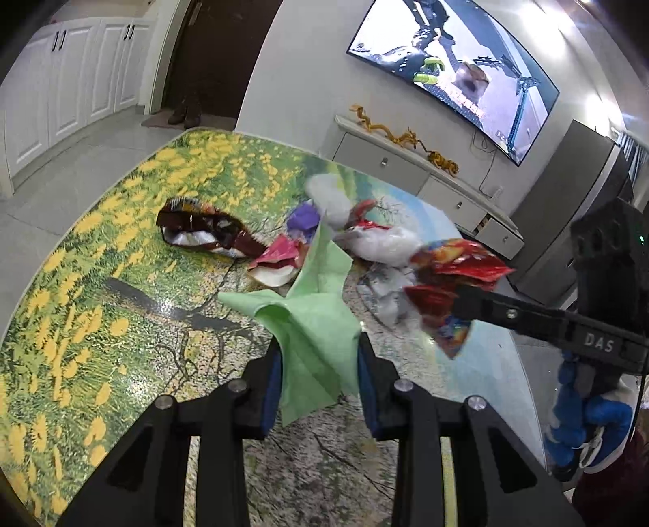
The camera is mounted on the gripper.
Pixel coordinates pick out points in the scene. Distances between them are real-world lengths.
How much distance lies between pixel (414, 418) and pixel (164, 323), point to point?
0.159 m
Between pixel (414, 418) and pixel (290, 477), how much farther out is the latter?
0.047 m
Give the 3D distance separating pixel (322, 137) and pixel (476, 223).
1.260 m
Find which of pixel (388, 72) and pixel (248, 404) lies farther from the camera.
Pixel (388, 72)
depth from camera for pixel (322, 137)
1.455 m
Give me the depth of pixel (164, 323).
0.145 m
Estimate depth: pixel (476, 223).
1.566 m
Estimate the true distance between pixel (388, 72) and pixel (290, 477).
1.663 m
